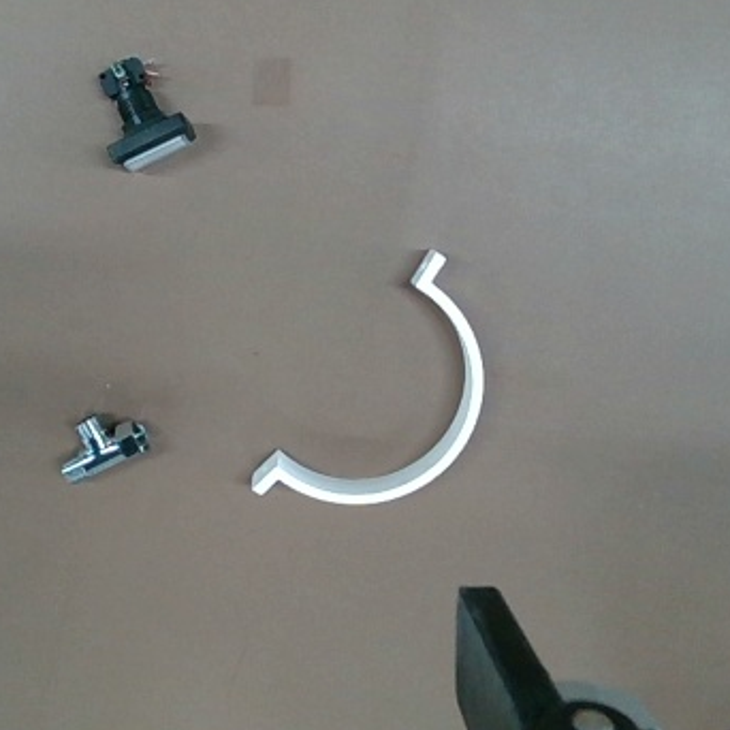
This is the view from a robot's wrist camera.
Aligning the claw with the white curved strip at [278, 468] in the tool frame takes 0.016 meters right and 0.083 meters down.
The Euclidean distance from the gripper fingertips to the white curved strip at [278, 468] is 0.382 meters.
